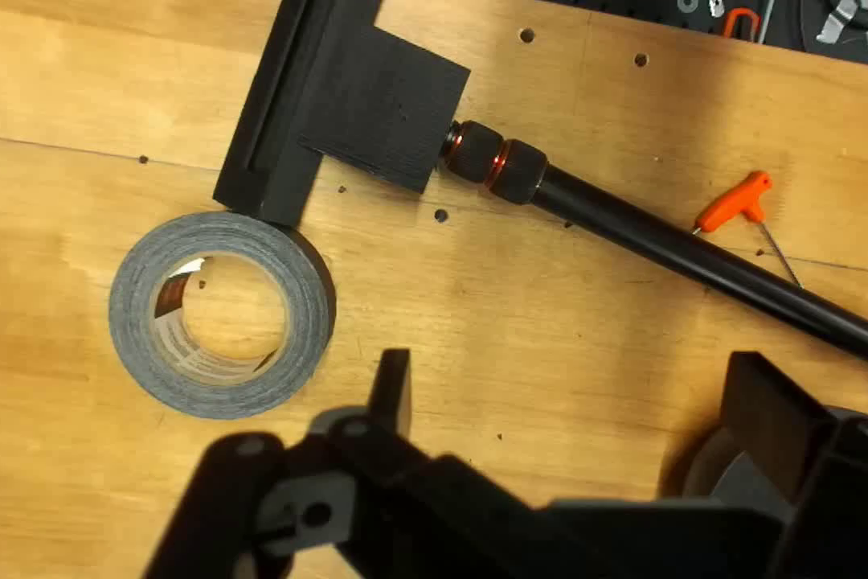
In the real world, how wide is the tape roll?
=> 5.0 inches
